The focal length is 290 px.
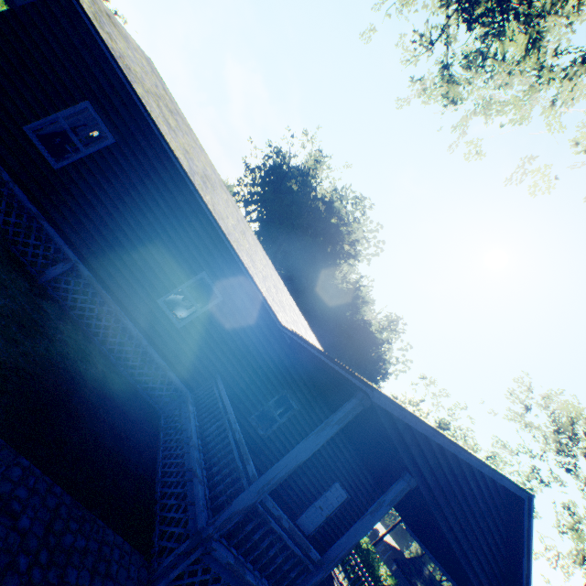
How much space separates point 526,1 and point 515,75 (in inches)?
82.3

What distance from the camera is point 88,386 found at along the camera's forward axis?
6.41m

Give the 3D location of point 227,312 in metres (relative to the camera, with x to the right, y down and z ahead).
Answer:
(-2.08, 0.62, 9.30)

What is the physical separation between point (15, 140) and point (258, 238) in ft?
151

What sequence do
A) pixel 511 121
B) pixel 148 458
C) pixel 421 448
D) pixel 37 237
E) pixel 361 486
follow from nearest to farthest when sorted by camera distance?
1. pixel 421 448
2. pixel 148 458
3. pixel 37 237
4. pixel 511 121
5. pixel 361 486

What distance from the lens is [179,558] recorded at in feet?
15.1

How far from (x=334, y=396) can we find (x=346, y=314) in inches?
1343

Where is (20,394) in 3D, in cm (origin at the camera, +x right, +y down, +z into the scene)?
(-425, 158, 457)

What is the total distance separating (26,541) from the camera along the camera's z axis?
328cm

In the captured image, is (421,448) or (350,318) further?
(350,318)

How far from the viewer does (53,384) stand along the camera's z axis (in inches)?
214

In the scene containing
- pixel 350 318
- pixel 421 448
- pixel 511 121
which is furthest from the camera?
pixel 350 318

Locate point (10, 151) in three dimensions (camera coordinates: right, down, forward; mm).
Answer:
(-6587, -3299, 6832)

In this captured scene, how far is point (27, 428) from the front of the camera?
4.26m

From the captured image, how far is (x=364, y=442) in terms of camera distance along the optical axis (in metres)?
8.87

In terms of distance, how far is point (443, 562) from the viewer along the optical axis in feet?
32.6

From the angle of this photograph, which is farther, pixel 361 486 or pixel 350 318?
pixel 350 318

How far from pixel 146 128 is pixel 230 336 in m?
6.28

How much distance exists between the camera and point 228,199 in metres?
12.1

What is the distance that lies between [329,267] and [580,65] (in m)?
34.2

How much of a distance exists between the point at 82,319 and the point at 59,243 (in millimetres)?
2207

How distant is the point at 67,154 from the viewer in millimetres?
13555

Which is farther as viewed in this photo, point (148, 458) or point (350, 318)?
point (350, 318)
